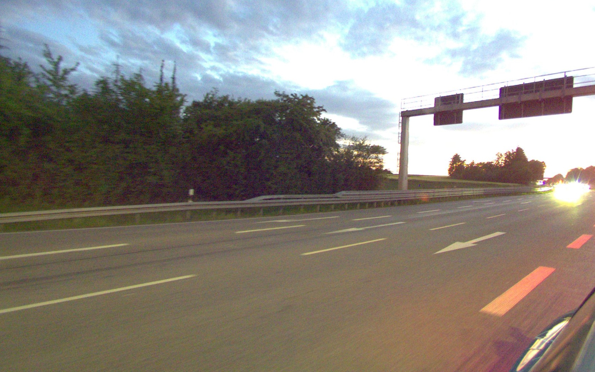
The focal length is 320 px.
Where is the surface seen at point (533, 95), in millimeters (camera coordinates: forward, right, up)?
(20572, 15271, 5616)

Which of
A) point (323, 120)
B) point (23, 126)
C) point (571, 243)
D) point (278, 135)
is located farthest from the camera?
point (323, 120)

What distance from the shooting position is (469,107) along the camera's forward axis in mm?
23610

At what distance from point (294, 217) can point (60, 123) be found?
1200 cm

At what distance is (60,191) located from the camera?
1427 cm

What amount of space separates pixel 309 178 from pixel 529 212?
13.1 metres

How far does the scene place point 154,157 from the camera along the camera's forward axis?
16.5m

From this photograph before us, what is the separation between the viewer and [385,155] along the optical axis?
28.4m

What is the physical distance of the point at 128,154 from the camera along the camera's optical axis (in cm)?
1574

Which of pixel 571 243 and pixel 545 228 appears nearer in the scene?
pixel 571 243

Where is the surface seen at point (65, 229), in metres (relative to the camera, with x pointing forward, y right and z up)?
(9.96, -7.41, -1.33)

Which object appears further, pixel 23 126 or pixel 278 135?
pixel 278 135

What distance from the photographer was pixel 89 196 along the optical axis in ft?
48.1

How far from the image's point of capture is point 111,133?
1546cm

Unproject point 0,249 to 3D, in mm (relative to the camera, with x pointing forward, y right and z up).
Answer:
(6983, -6661, -1361)

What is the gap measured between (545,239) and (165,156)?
1637cm

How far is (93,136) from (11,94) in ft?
11.8

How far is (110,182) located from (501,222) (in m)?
17.5

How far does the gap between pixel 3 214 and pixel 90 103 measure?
5550 millimetres

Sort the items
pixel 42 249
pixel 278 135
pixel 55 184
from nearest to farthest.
pixel 42 249 → pixel 55 184 → pixel 278 135

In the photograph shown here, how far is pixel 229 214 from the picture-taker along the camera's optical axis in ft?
48.1

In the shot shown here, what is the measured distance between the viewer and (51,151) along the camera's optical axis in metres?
14.1

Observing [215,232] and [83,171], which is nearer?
[215,232]
